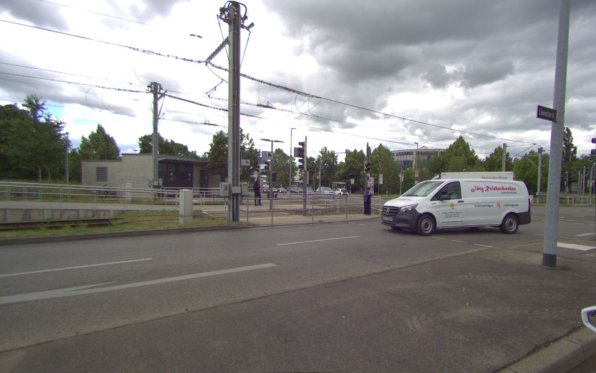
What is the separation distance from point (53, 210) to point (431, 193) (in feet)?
50.8

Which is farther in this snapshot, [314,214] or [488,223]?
[314,214]

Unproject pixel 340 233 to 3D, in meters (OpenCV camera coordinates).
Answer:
(1.24, 1.34, 9.52)

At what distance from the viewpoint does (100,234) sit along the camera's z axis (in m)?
8.52

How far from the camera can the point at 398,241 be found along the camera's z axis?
328 inches

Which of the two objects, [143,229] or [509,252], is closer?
[509,252]

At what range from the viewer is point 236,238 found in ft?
27.5

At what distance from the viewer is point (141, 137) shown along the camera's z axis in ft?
159

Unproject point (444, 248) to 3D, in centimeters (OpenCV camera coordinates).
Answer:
(352, 141, 748)

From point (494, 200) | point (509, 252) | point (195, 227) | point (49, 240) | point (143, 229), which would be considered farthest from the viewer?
point (494, 200)

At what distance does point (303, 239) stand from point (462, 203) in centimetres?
587

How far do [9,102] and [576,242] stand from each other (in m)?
49.1

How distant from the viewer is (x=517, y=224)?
10.9 m

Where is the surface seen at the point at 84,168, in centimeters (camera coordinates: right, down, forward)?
(-2070, -182, 2934)

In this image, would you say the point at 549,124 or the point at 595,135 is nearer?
the point at 549,124

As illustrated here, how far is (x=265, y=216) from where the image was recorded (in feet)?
46.1

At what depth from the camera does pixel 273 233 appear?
9285 mm

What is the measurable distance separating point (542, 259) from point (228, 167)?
9.58m

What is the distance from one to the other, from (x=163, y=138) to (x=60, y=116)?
24.8 m

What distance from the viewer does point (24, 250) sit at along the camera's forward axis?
654 cm

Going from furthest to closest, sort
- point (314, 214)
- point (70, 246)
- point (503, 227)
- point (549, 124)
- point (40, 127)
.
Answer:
point (40, 127) → point (314, 214) → point (503, 227) → point (70, 246) → point (549, 124)

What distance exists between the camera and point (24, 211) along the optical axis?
12734 millimetres

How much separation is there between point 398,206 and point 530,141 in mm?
36191
